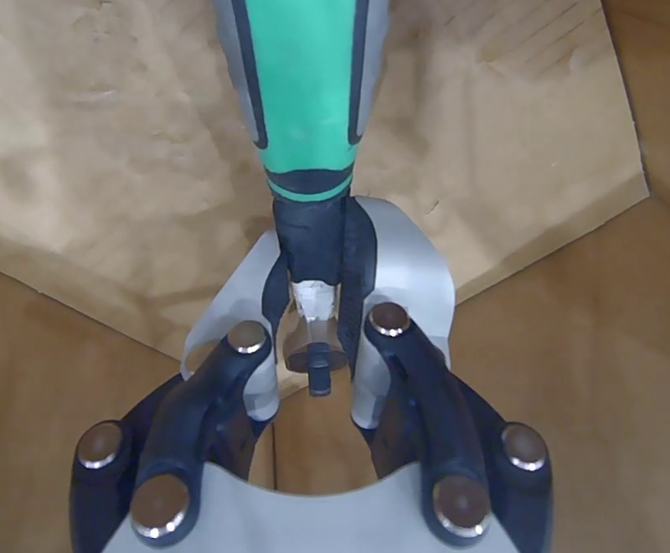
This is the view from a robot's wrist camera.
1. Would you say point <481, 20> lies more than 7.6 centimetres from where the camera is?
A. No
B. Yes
B
